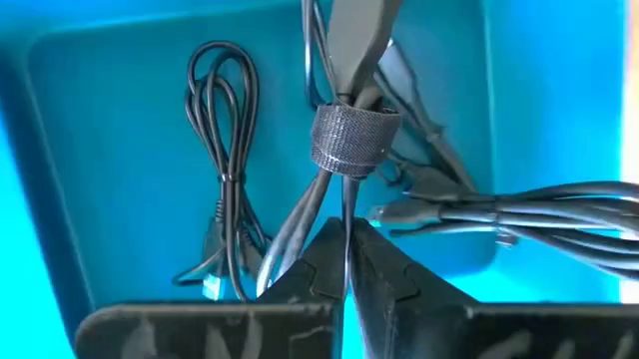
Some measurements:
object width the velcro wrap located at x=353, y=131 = 0.8 in.
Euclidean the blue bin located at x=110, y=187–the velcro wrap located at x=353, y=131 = 5.7 in.
